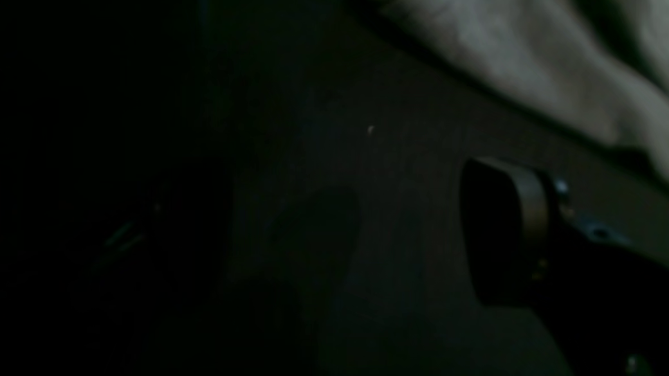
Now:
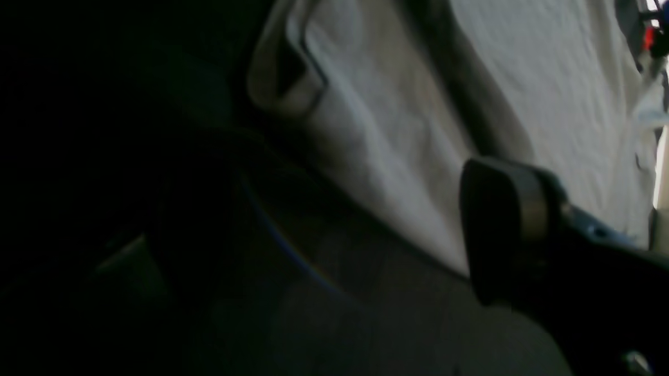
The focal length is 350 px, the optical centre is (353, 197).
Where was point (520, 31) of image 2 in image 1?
out of view
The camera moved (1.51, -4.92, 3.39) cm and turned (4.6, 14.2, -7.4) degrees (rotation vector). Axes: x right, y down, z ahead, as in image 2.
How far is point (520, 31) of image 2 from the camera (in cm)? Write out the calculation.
Same point in image 1: out of view, so can't triangulate
Estimated depth ≈ 25.0 cm
